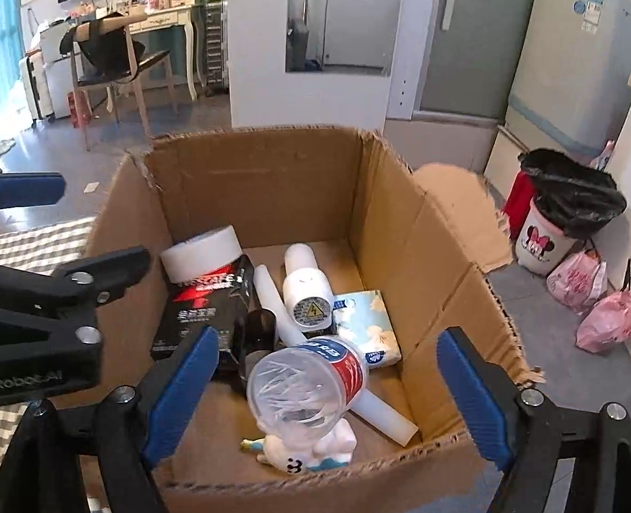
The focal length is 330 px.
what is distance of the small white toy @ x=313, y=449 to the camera Around 8 in.
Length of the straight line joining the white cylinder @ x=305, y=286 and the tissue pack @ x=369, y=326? Around 3 in.
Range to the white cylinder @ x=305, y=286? Around 11 in.
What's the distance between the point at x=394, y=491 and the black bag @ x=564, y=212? Around 40 in.
